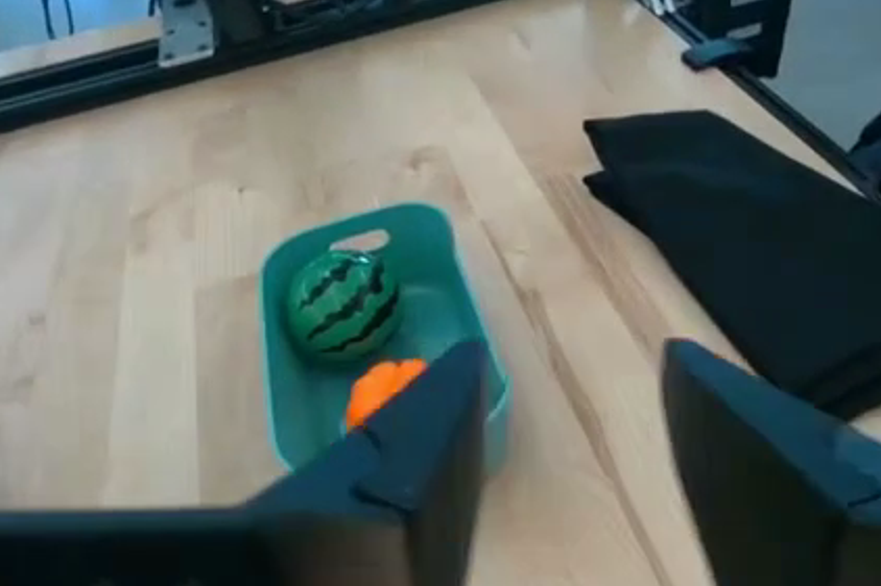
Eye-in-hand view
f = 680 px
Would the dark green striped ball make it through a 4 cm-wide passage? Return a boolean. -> false
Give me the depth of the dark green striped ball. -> roughly 32.6 cm
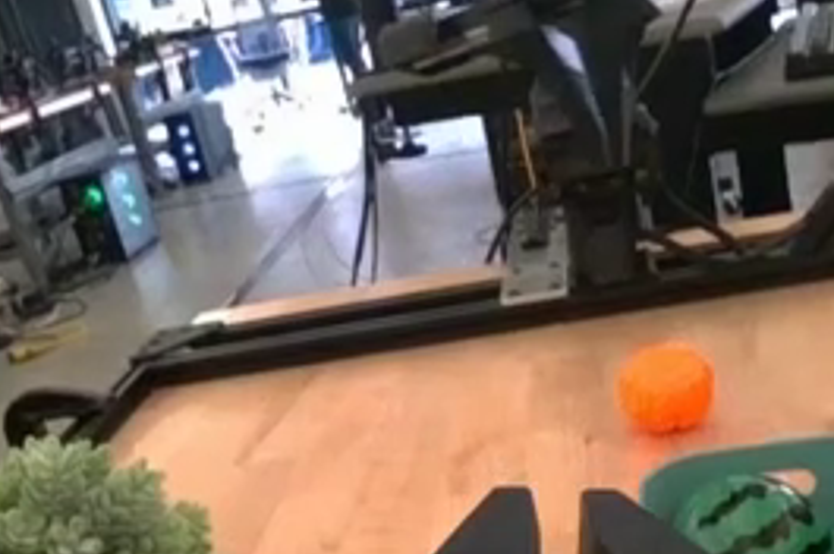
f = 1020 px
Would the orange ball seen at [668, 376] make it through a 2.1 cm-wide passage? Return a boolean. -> false
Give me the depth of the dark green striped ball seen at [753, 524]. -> roughly 34.8 cm
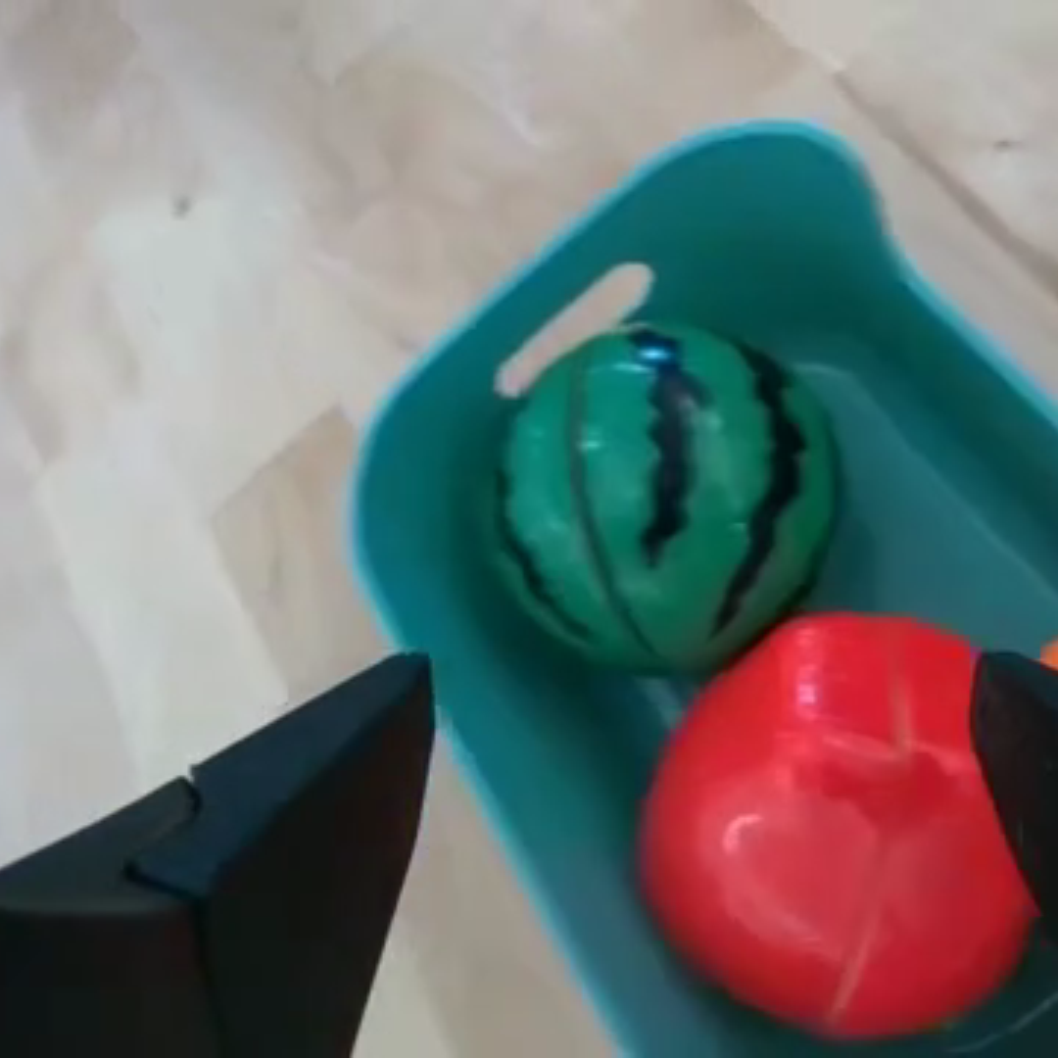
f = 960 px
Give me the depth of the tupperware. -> roughly 17.1 cm
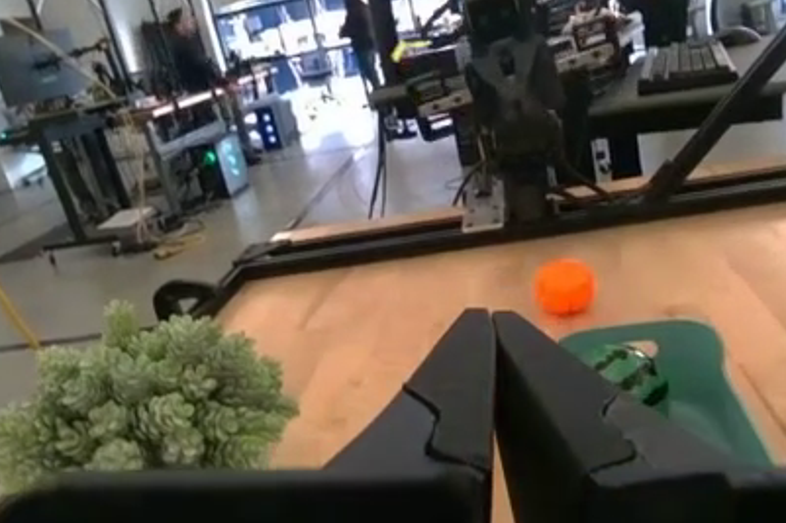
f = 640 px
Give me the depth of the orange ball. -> roughly 54.2 cm
